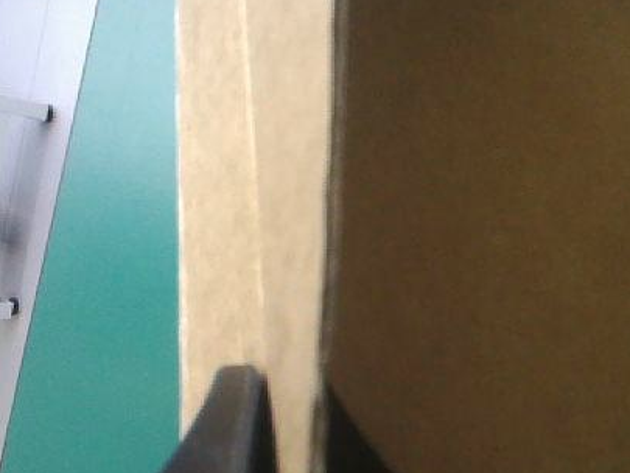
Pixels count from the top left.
depth to the surface at column 77, row 408: 43.9 centimetres
the surface at column 126, row 215 distance to camera: 41.9 centimetres
the surface at column 131, row 343 distance to camera: 41.3 centimetres
depth to the surface at column 115, row 389: 42.0 centimetres
viewer distance to the surface at column 245, row 375: 11.1 centimetres
